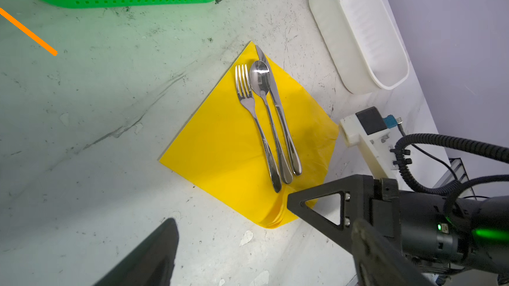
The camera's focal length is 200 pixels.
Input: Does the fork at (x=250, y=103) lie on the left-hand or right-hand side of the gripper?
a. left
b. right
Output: a
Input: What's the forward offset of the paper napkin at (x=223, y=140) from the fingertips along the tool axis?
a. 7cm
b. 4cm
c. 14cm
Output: c
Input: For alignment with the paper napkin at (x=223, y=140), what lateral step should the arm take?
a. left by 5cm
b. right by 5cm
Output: a
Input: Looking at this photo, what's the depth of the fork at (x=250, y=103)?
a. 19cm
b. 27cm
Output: b
